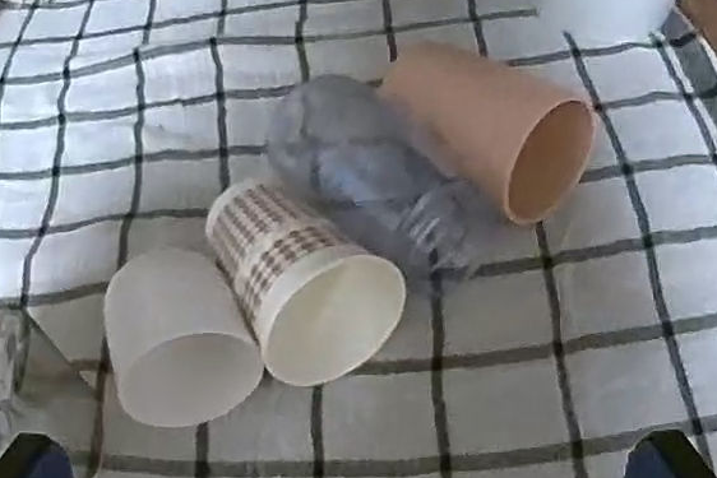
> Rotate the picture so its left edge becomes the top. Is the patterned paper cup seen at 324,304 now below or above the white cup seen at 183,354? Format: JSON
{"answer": "below"}
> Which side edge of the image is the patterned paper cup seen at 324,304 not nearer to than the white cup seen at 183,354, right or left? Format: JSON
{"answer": "left"}
